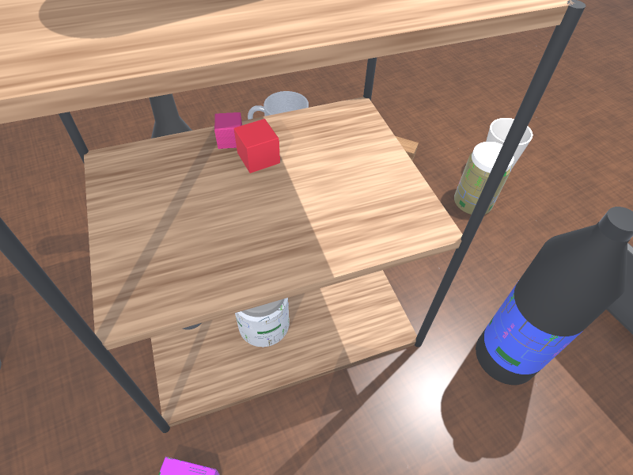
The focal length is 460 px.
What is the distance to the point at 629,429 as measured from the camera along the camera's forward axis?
608 mm

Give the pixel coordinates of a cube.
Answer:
[226, 129]

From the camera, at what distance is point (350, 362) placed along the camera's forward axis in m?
0.644

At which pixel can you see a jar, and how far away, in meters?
[479, 176], 0.760 meters

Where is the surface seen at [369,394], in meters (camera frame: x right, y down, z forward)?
(0.073, 0.216, 0.628)

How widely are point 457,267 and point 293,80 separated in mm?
733

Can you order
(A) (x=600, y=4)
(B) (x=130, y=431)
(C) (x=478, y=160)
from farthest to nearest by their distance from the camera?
1. (A) (x=600, y=4)
2. (C) (x=478, y=160)
3. (B) (x=130, y=431)

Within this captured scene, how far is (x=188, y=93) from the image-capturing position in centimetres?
103.7

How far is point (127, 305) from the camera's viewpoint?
16.51 inches

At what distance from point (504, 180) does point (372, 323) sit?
0.334 meters

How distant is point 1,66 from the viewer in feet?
0.749

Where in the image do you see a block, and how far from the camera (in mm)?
[257, 145], 501 mm

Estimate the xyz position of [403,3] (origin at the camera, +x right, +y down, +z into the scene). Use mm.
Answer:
(53, -143, 279)

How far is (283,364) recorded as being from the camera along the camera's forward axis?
0.639 meters

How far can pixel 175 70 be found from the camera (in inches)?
9.06

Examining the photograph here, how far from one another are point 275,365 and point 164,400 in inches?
6.00

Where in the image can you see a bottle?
[557, 298]

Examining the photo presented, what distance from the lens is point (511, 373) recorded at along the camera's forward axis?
2.017 feet

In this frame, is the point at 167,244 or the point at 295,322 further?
the point at 295,322

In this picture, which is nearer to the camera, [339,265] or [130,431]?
[339,265]

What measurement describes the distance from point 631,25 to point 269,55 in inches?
57.75
